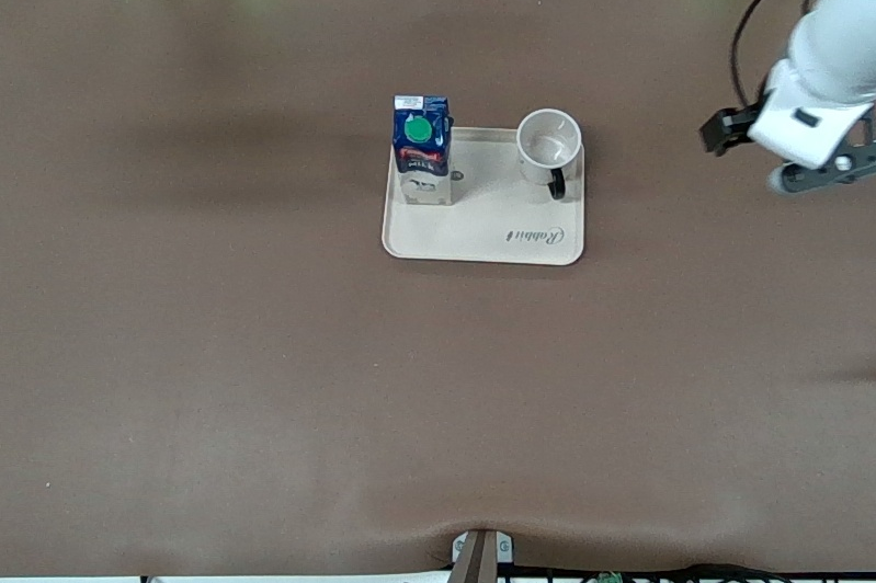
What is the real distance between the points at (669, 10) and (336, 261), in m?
0.703
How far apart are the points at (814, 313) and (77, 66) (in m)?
1.248
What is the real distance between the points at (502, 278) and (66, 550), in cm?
69.4
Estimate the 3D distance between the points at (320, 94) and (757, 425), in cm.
83.5
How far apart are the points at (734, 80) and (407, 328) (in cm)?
66.4
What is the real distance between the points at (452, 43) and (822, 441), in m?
0.824
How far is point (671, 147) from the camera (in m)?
1.168
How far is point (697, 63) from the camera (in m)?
1.213
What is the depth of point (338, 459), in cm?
100.3
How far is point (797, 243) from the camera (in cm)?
109.2
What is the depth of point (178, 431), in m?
1.016
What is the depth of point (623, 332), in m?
1.052
